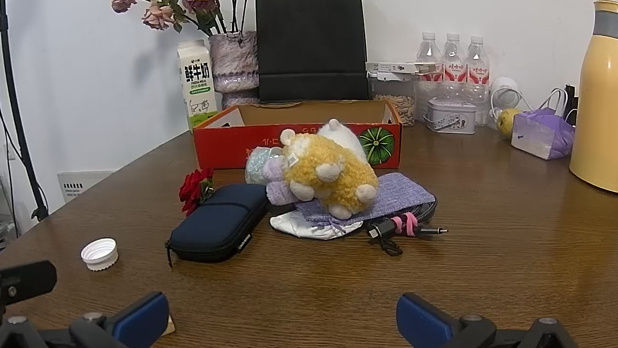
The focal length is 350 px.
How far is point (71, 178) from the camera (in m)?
1.235
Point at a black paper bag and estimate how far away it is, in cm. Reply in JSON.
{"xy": [310, 35], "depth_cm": 71.2}
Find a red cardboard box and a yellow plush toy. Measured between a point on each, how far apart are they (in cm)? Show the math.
Red cardboard box: at (226, 139), depth ≈ 53.6 cm
Yellow plush toy: at (320, 169), depth ≈ 29.4 cm
Gap in the image plane ≈ 14.4 cm
Depth gap = 53.6 - 29.4 = 24.2 cm
Straight-line distance = sqrt(gap in the image plane^2 + depth gap^2) = sqrt(14.4^2 + 24.2^2) = 28.2 cm
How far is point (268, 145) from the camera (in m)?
0.529
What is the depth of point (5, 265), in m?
0.342
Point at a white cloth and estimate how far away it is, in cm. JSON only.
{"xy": [292, 222], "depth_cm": 36.1}
